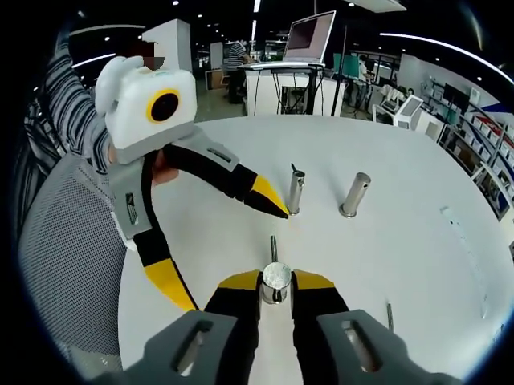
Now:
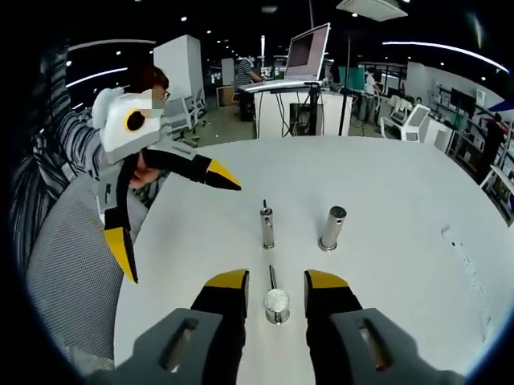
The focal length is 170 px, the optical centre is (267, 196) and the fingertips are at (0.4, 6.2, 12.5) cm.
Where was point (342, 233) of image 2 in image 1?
[363, 199]
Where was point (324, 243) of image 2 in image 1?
[345, 209]
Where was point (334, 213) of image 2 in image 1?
[361, 178]
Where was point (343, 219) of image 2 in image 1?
[368, 184]
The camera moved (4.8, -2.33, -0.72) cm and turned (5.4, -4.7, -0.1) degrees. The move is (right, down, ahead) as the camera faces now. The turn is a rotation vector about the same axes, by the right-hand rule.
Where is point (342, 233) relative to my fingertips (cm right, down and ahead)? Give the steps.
In image 1: (363, 199)
Lens distortion: too large to triangulate
Estimated depth ≈ 23.0 cm
Right of the camera ≈ 11.1 cm
Down from the camera ≈ 5.4 cm
From the fingertips = (right, down, depth) − fingertips = (11.1, 5.4, 23.0) − (0.4, 6.2, 12.5) = (10.7, -0.8, 10.5) cm
Between the fingers? no
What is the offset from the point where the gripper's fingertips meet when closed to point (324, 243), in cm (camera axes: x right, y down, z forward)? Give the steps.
In image 1: (345, 209)
Lens distortion: too large to triangulate
Estimated depth ≈ 20.9 cm
Right of the camera ≈ 7.4 cm
Down from the camera ≈ 6.2 cm
From the fingertips = (right, down, depth) − fingertips = (7.4, 6.2, 20.9) − (0.4, 6.2, 12.5) = (7.0, 0.0, 8.4) cm
Between the fingers? no
